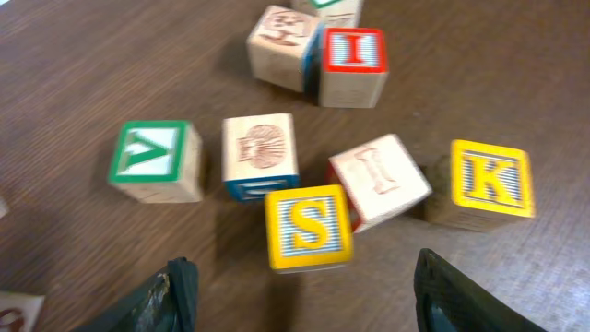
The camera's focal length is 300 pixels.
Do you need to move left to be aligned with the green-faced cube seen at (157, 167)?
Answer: yes
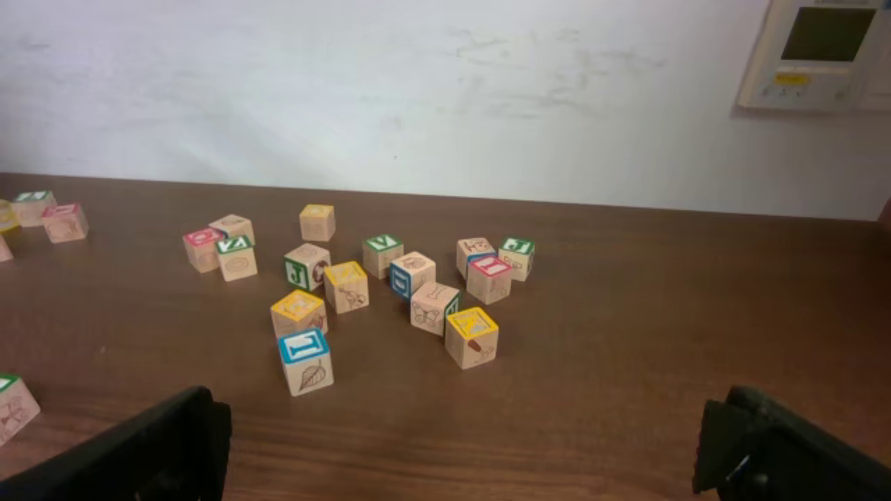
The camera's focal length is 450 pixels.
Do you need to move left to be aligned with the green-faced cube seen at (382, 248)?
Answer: yes
